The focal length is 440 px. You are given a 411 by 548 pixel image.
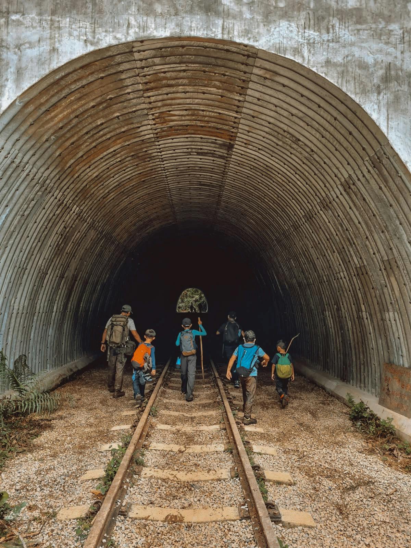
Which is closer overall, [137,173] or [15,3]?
[15,3]

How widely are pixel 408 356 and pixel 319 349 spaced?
14.2 ft

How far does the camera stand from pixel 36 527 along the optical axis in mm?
3717

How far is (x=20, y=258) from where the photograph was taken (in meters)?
7.01

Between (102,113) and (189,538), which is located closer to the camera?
(189,538)

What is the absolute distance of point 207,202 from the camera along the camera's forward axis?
1220 cm

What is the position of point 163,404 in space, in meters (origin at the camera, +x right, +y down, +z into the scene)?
(-0.78, 2.44, 8.20)

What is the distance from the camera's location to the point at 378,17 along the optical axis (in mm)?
5820

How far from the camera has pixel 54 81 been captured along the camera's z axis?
5559 millimetres

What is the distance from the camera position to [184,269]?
76.8ft

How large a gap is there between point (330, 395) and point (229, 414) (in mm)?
2843

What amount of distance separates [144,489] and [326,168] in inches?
203

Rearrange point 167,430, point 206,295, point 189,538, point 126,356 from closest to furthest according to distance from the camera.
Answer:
point 189,538 → point 167,430 → point 126,356 → point 206,295

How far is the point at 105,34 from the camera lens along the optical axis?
18.2 ft

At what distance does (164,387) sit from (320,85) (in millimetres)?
6906

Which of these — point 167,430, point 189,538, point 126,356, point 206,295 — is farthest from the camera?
point 206,295

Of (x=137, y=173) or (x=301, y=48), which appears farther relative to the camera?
(x=137, y=173)

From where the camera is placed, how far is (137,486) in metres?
4.50

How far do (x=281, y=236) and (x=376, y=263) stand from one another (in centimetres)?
402

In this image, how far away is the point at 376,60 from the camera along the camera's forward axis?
5723mm

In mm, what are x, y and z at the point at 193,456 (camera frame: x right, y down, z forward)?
(-152, 2279, 5465)

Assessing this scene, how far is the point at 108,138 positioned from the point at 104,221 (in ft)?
9.64

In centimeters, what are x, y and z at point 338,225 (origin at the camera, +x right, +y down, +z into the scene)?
(225, -82, 744)
